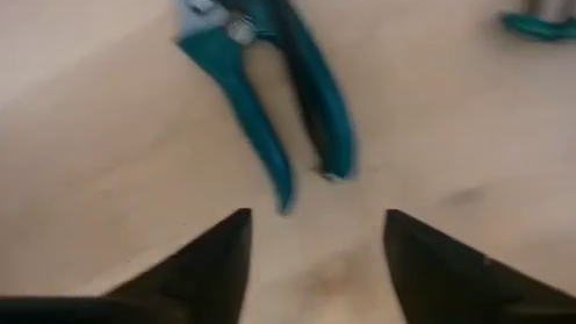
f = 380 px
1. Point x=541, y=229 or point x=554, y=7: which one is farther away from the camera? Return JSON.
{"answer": "point x=541, y=229"}
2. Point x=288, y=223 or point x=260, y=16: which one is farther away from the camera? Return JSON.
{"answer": "point x=288, y=223"}
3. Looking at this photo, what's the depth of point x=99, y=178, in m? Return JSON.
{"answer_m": 0.179}
